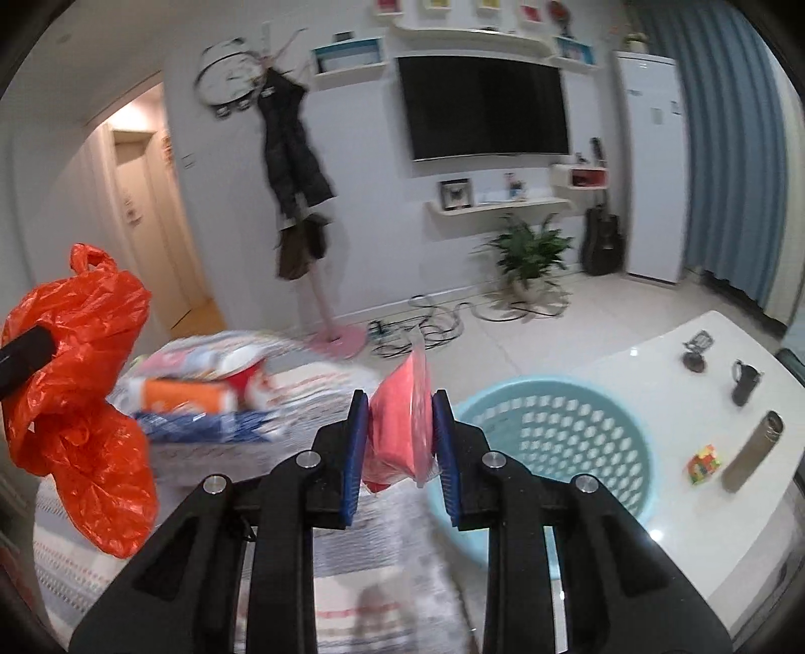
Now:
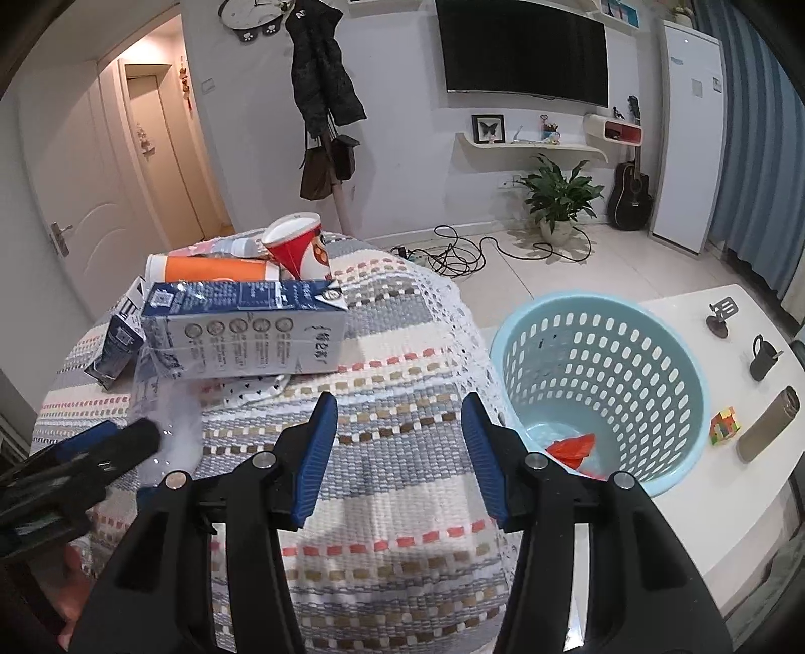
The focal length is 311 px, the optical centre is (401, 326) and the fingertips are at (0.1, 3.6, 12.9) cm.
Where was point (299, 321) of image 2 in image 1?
[244, 450]
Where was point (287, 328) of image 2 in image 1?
[236, 454]
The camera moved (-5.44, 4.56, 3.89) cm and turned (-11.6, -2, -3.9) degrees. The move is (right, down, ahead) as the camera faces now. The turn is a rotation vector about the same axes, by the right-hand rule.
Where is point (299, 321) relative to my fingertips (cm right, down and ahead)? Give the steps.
Same point in image 1: (244, 450)
Lens distortion: too large to triangulate
Depth by eye ~ 18.0 cm
Right of the camera ~ -6.1 cm
Down from the camera ~ -0.3 cm
Offset = (right, down, depth) - fingertips = (-6.1, -0.3, 18.0) - (0.1, 3.6, 12.9) = (-6.2, -3.9, 5.1) cm
Between the fingers? no
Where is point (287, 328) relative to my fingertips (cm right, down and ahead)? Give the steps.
Same point in image 1: (236, 454)
Lens distortion: too large to triangulate
Depth by eye ~ 18.0 cm
Right of the camera ~ -6.9 cm
Down from the camera ~ 0.1 cm
Offset = (right, down, depth) - fingertips = (-6.9, 0.1, 18.0) - (0.1, 3.6, 12.9) = (-7.0, -3.5, 5.1) cm
Between the fingers? no
